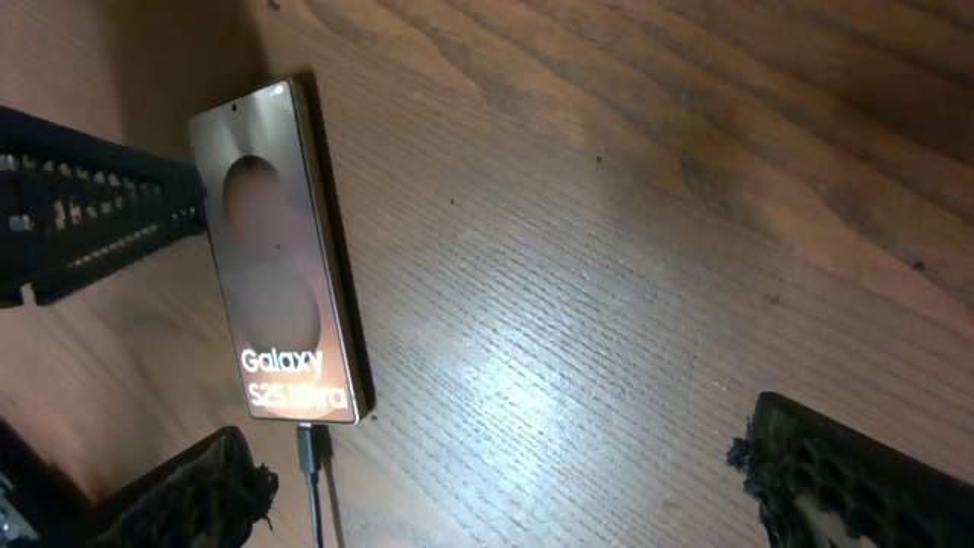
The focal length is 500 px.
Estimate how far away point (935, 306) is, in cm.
14.7
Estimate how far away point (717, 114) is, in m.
0.161
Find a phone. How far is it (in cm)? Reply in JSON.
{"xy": [265, 206], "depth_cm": 23.3}
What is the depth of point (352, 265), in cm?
22.9
